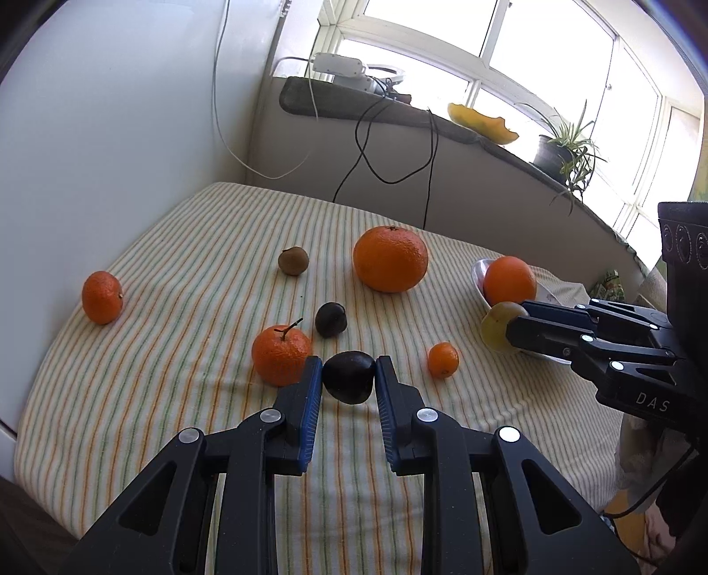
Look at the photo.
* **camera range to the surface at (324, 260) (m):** 0.28
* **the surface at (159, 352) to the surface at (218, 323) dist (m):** 0.05
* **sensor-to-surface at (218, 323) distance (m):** 0.18
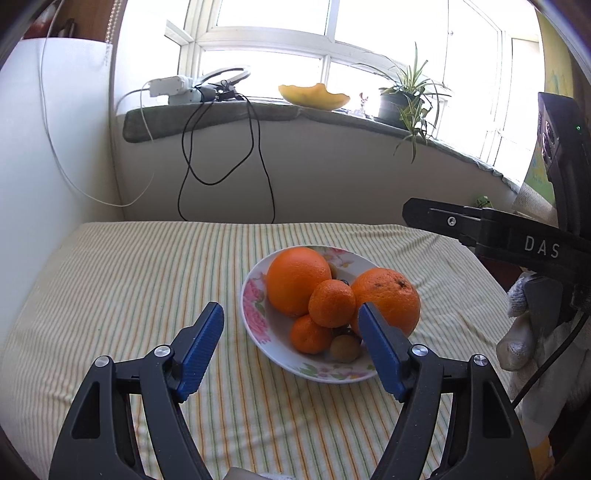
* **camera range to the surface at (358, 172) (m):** 0.54
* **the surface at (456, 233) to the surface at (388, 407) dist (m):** 0.16
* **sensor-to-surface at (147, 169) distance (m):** 0.44
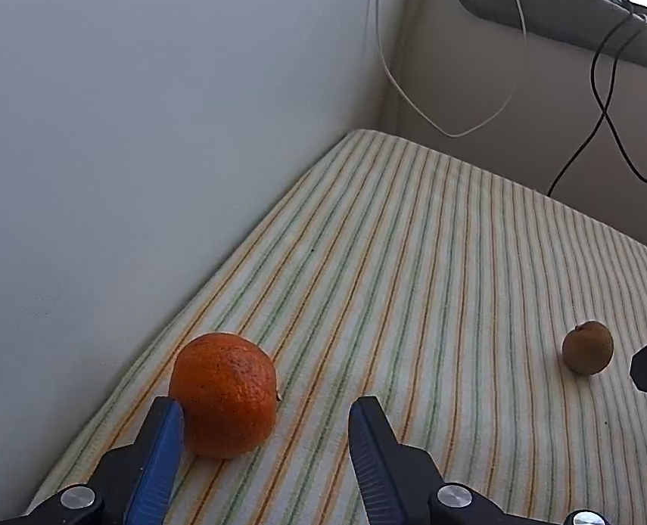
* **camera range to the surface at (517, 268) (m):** 0.26
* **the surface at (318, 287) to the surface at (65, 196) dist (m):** 0.13
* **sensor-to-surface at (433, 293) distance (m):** 0.22
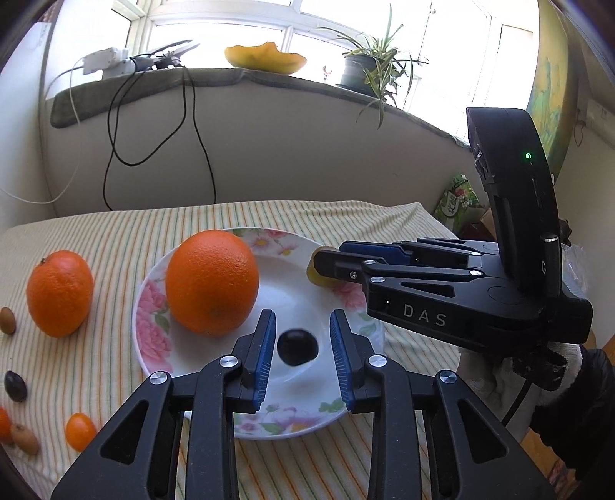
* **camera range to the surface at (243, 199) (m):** 0.52
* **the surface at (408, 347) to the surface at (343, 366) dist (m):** 0.14
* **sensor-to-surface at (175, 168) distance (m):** 0.40
